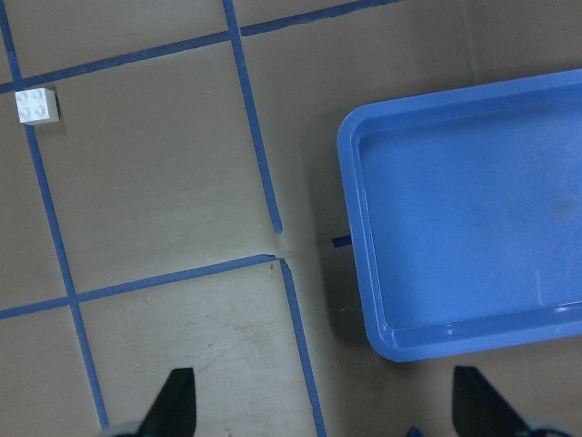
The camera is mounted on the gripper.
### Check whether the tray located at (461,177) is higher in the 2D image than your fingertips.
yes

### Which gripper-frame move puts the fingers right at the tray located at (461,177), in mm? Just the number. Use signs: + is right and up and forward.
+168, +71, +300

